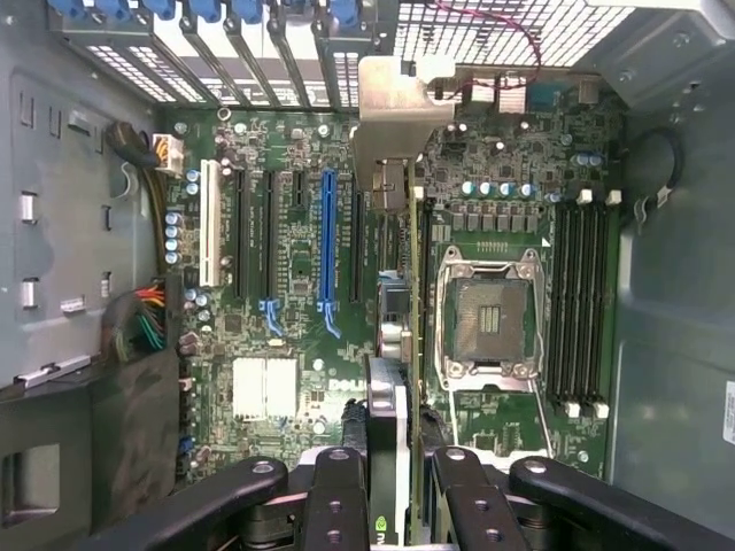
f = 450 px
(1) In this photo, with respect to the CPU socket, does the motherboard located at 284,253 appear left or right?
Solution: left
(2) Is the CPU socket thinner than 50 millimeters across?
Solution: No.
